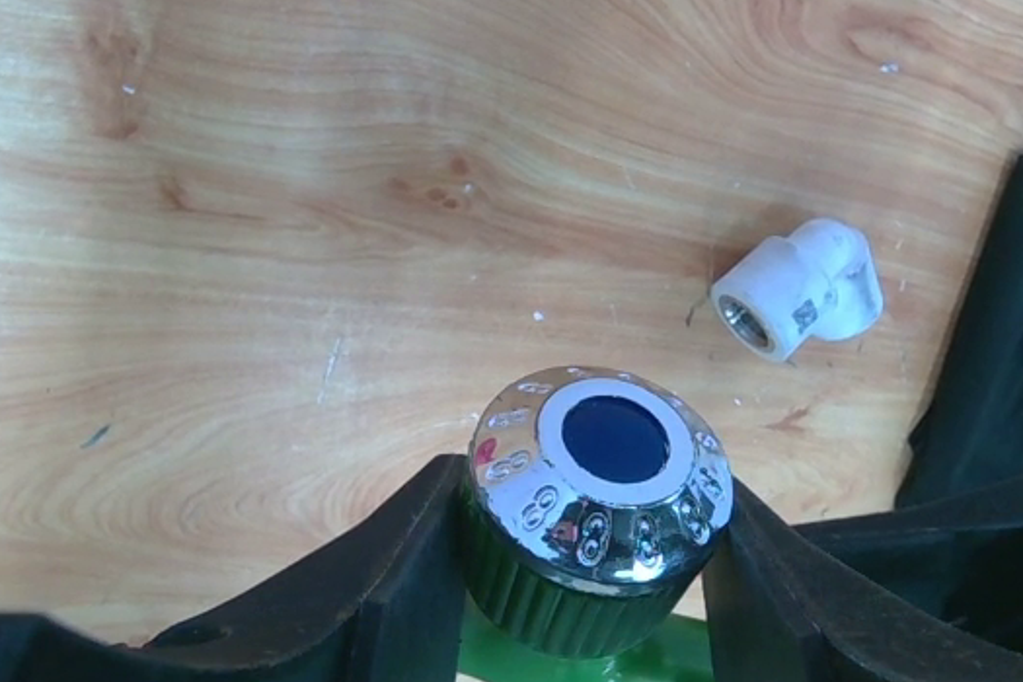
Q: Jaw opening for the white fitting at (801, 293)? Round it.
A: 4cm
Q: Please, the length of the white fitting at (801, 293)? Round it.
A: 6cm
